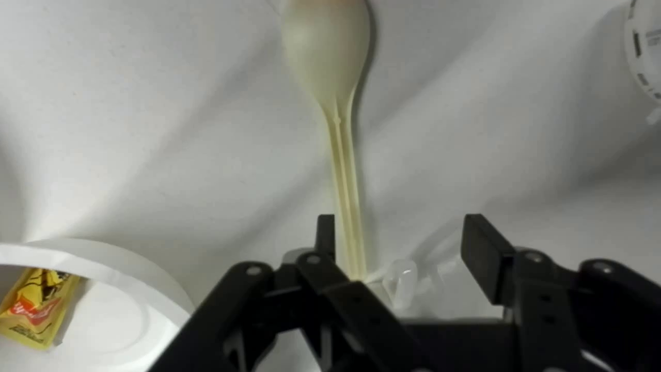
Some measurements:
Question: How far is the spot at pixel (481, 201) from me, looking through this camera (inches)? A rough figure will do. Say it as you would aloud.
Answer: eight inches

Question: Which one's nearer, the spot at pixel (428, 137) or the spot at pixel (587, 290)?
Answer: the spot at pixel (587, 290)

Question: At what distance from the camera does the spot at pixel (170, 281) appear (inches)? A rough figure will do. Say it as you would aloud.
Answer: seven inches

